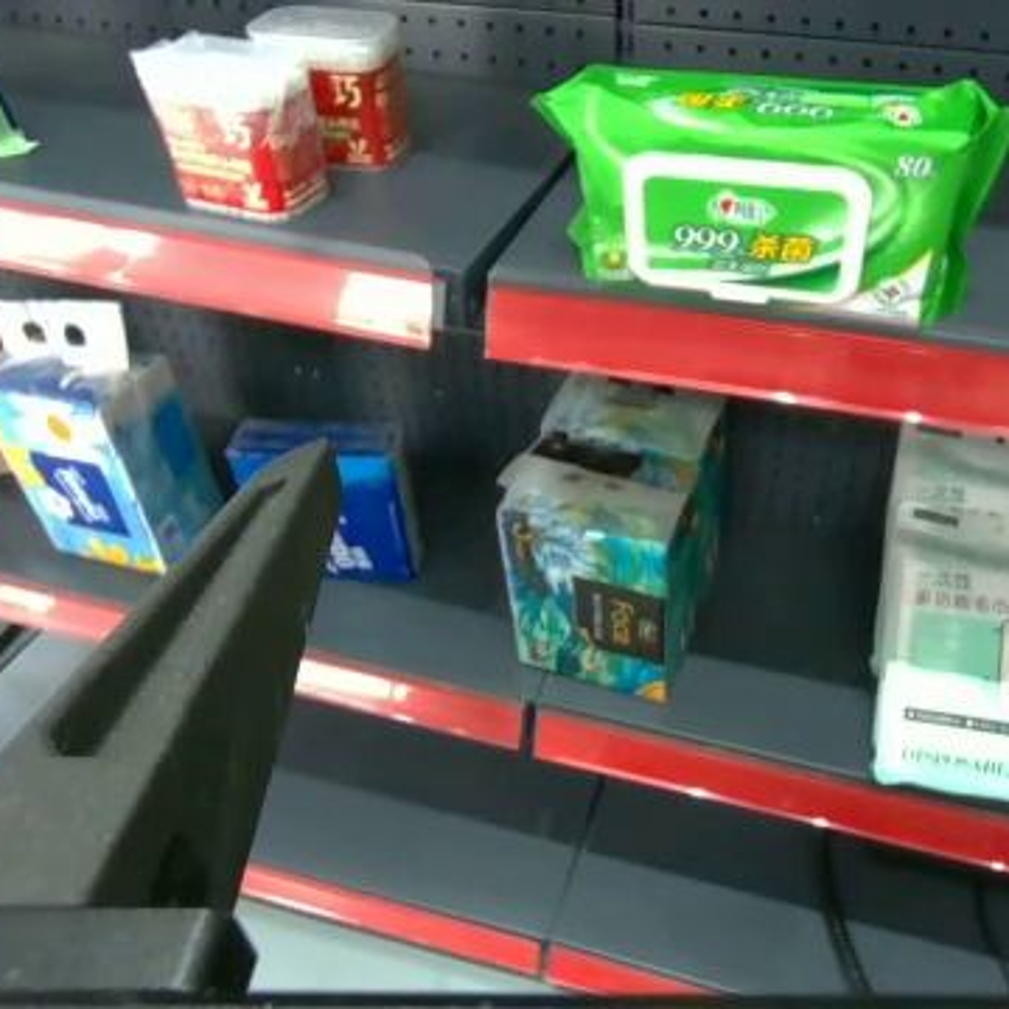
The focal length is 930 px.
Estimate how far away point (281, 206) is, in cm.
52.4
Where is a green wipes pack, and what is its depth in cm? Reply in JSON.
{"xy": [777, 186], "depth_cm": 41.8}
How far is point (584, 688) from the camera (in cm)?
76.9
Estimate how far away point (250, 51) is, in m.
0.518
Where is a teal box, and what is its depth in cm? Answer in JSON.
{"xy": [91, 430], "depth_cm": 73.5}
